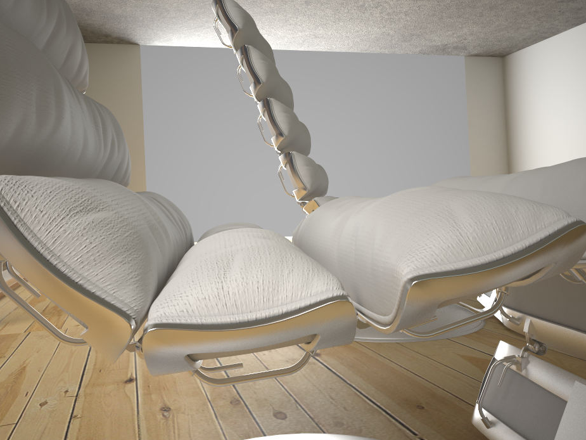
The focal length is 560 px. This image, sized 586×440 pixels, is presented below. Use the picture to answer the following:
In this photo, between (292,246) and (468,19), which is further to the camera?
(468,19)

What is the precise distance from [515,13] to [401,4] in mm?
1473

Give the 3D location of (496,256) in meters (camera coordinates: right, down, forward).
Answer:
(0.12, 0.02, 0.34)

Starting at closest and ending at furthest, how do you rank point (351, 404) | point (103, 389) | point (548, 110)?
point (351, 404), point (103, 389), point (548, 110)

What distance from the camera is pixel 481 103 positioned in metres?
8.18

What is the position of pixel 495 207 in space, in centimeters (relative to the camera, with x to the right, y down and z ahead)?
(13, -1, 36)

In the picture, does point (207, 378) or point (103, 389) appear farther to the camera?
point (103, 389)

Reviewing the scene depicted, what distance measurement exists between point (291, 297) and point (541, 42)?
27.2 feet

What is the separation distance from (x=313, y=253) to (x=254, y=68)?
37.8 inches

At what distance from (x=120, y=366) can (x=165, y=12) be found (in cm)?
509

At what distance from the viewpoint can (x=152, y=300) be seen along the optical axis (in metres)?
0.35

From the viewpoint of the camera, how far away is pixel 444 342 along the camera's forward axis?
4.81 ft

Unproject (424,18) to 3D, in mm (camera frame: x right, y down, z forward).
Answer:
(1495, -2290, 6316)

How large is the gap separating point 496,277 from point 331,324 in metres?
0.10

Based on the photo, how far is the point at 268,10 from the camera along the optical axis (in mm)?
5809

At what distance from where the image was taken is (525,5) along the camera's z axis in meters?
6.07

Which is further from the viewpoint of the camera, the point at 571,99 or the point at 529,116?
the point at 529,116

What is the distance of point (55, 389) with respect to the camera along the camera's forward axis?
3.98ft

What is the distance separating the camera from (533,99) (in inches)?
305

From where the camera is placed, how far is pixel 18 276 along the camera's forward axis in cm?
43

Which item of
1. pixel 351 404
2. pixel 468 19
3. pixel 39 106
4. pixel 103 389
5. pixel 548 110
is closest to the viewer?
pixel 39 106

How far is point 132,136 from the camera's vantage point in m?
6.75

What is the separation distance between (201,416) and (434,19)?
6.26 metres
